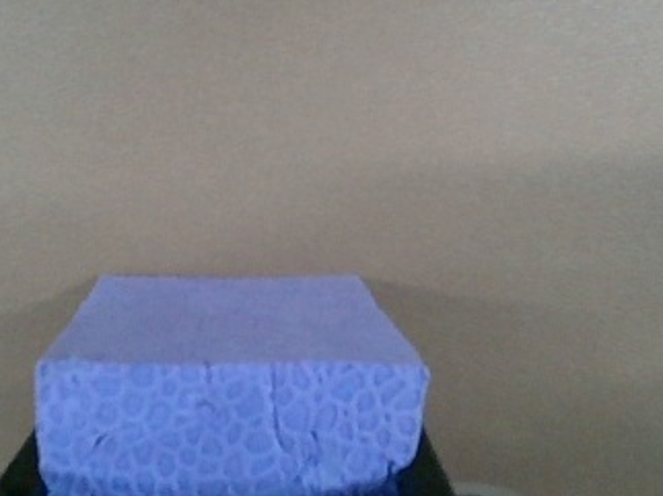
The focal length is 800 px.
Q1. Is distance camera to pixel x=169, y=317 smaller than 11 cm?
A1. no

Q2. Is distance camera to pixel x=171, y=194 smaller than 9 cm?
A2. no

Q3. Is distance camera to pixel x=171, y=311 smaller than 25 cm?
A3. yes

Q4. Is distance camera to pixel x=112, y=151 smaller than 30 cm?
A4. yes

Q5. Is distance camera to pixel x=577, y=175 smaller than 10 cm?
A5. no

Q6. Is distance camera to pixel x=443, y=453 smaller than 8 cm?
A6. no

